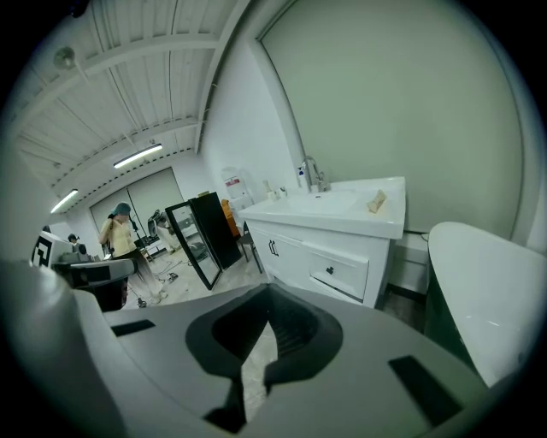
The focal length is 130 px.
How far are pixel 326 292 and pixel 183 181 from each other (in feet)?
15.785

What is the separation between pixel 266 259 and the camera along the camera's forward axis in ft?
3.633

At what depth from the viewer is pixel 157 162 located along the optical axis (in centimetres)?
319.1

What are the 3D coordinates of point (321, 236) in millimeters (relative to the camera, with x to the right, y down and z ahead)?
(193, 66, 487)

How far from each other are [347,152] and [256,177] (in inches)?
42.95

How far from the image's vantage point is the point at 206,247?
4.979ft

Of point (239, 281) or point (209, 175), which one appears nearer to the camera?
point (239, 281)

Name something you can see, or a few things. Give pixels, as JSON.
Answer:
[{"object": "person", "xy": [119, 233]}]

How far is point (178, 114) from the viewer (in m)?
1.831

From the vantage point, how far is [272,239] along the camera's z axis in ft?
2.765

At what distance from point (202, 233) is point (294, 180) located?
124.4 centimetres

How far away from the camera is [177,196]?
3.730 meters

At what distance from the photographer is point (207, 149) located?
2904 mm

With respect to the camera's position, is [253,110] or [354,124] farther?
[253,110]

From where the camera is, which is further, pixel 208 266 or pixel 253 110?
pixel 208 266

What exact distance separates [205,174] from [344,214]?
184.78 inches

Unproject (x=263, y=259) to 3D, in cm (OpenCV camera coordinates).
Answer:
(-8.3, 36.5, 115.1)

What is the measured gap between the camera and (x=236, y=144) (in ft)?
5.392
